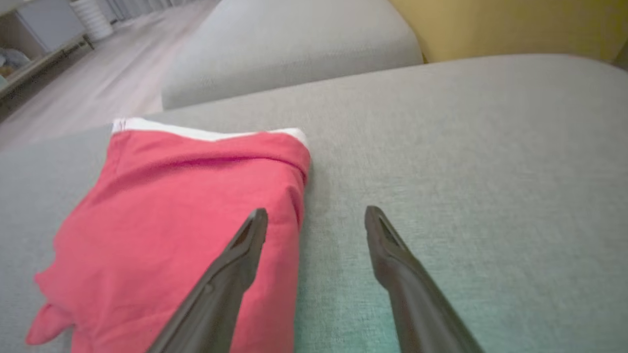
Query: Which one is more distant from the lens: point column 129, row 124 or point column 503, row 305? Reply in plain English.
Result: Probably point column 129, row 124.
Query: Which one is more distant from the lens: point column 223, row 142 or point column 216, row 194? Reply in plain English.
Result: Probably point column 223, row 142.
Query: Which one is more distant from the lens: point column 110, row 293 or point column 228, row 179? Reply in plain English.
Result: Probably point column 228, row 179.
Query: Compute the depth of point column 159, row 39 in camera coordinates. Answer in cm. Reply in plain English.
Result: Estimated at 211.3 centimetres.
